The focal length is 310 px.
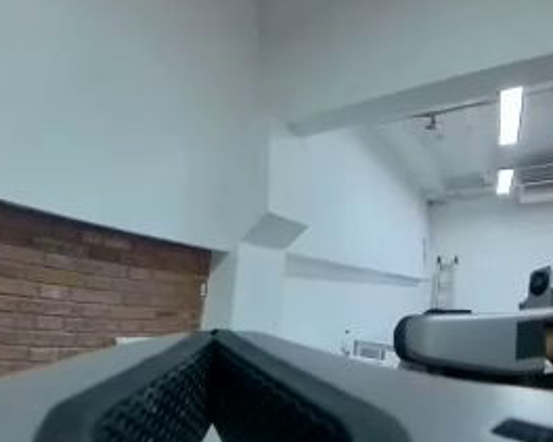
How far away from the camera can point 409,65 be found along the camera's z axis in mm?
1318

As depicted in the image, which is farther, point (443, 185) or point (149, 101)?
point (443, 185)

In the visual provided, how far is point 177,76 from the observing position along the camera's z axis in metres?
1.337

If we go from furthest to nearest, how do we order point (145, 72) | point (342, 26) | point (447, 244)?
point (447, 244), point (342, 26), point (145, 72)

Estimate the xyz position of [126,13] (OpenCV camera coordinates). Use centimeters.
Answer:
(-62.6, -90.6, 109.4)

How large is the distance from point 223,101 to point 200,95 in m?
0.173

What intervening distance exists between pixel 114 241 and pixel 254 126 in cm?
93.9

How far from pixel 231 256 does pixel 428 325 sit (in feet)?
4.828

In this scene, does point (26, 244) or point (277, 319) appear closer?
point (26, 244)

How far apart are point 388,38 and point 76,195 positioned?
155.8cm

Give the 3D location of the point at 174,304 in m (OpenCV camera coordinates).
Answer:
(-0.477, 0.416, 1.465)

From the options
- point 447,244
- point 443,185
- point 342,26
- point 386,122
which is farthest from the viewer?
point 447,244

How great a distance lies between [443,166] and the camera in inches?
182.43

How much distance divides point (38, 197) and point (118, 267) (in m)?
0.480

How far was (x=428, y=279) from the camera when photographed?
239.84 inches

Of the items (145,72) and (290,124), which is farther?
(290,124)

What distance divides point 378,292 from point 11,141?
4060 millimetres

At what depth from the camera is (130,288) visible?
1268 mm

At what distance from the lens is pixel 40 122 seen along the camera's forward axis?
2.714ft

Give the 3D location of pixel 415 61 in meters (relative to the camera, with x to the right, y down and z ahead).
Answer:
(0.652, -0.692, 1.303)

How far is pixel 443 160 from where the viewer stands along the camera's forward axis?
14.529 ft

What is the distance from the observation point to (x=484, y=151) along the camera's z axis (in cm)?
404.7

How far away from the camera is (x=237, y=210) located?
161.2cm
